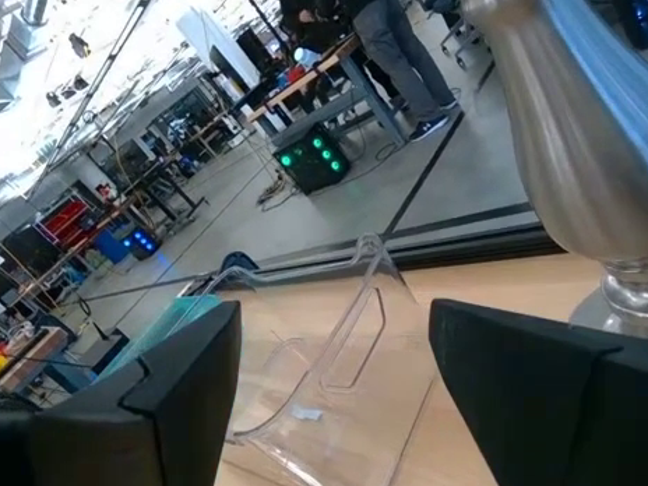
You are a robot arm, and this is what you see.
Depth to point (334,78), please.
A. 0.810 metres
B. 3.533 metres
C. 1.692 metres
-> B
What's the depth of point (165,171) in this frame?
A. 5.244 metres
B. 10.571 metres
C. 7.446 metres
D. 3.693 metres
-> A
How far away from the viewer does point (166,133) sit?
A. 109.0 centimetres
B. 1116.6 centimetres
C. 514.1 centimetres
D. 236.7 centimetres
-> C
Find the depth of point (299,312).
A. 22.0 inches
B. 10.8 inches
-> A
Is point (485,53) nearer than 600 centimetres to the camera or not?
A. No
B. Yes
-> B
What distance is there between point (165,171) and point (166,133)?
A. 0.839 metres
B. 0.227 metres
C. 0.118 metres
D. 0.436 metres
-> D
